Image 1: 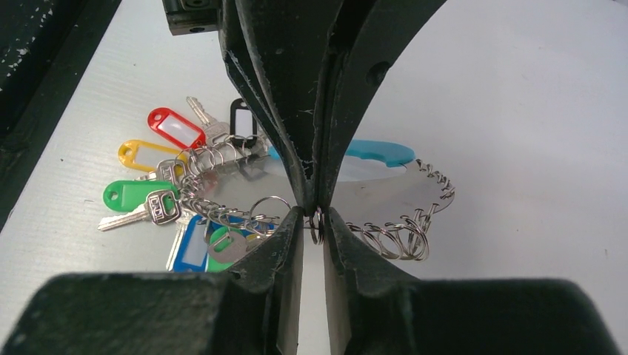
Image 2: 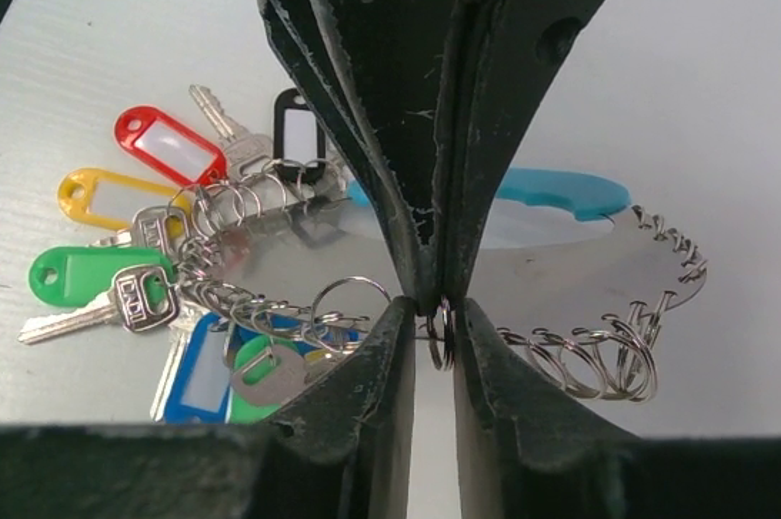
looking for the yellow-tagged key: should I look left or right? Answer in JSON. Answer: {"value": "left"}
